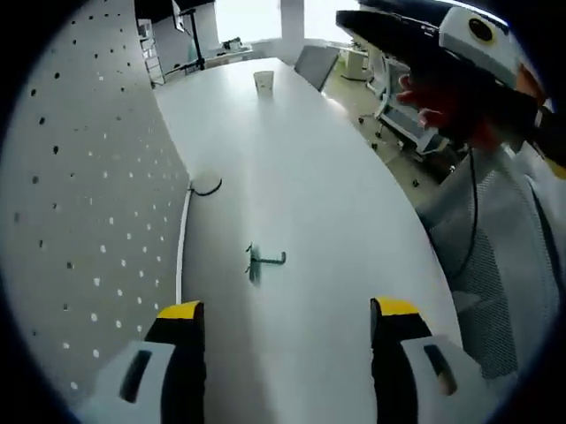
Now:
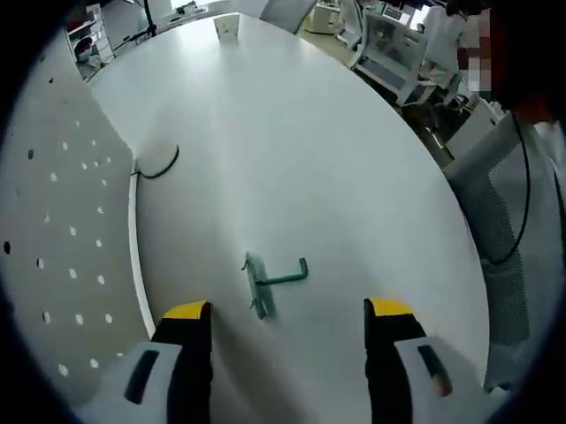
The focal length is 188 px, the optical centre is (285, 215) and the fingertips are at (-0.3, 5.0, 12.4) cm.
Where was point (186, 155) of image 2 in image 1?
[227, 183]
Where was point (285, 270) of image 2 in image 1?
[272, 256]
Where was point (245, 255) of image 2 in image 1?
[250, 243]
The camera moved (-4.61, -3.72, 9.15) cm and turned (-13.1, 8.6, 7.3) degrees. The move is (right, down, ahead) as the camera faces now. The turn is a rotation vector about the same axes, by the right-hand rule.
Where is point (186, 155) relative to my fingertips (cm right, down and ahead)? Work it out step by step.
Match in image 1: (227, 183)
Lens distortion: too large to triangulate
Estimated depth ≈ 16.4 cm
Right of the camera ≈ -10.1 cm
Down from the camera ≈ -6.2 cm
Offset = (right, down, depth) − fingertips = (-10.1, -6.2, 16.4) − (-0.3, 5.0, 12.4) = (-9.8, -11.2, 4.0) cm
Between the fingers? no
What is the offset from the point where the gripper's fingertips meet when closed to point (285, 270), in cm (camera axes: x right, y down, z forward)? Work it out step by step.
Match in image 1: (272, 256)
Lens distortion: small
With the camera's turn undone = (272, 256) rotated by (13.1, -8.6, -7.3) degrees = (246, 216)
Disparity in y = 216 − 270 = -54 px
Pixels from centre = 216 − 215 = 1 px
Depth = (focal length × move down − pixels from centre × move ahead) / disparity = (188 × (-3.72) − 1 × 9.15) / (-54) = (-699.36 − 9.15) / (-54) = -708.51 / (-54) = 13.1 cm
Right of the camera = (x − centre x) × depth / focal length = (285 − 285) × 13.1 / 188 = 0.0 cm
Down from the camera = (y − centre y) × depth / focal length = (270 − 215) × 13.1 / 188 = 3.8 cm
Offset = (right, down, depth) − fingertips = (0.0, 3.8, 13.1) − (-0.3, 5.0, 12.4) = (0.3, -1.2, 0.7) cm
Between the fingers? maybe
